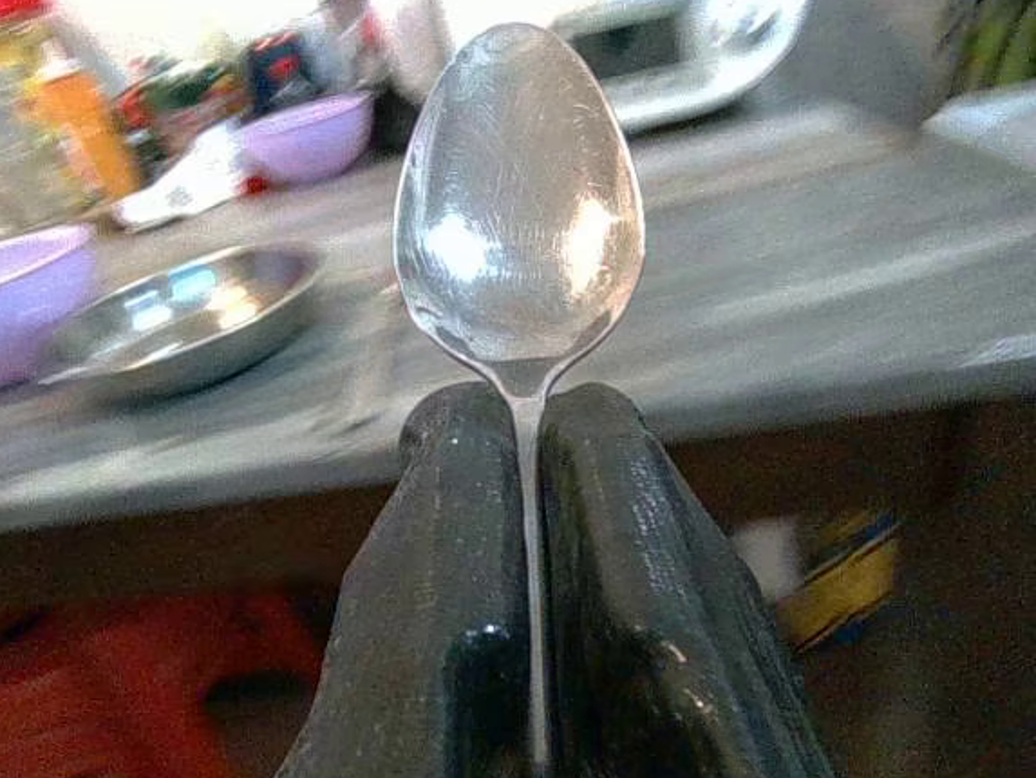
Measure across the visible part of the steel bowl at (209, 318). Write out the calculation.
Physical span ≈ 16.9 cm
Opposite edges: (42, 383), (314, 278)
Span in pixels = √((314 − 42)² + (383 − 278)²) = 292 px
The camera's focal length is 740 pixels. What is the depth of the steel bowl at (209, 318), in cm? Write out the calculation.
Depth = focal length × physical span ÷ span in pixels = 740 × 16.9 ÷ 292 = 42.8 cm
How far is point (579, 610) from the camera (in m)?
0.065
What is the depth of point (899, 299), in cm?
31.9
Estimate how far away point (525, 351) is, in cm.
11.2
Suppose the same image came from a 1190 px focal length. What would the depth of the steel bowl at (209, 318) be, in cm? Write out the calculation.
Depth = focal length × physical span ÷ span in pixels = 1190 × 16.9 ÷ 292 = 68.9 cm
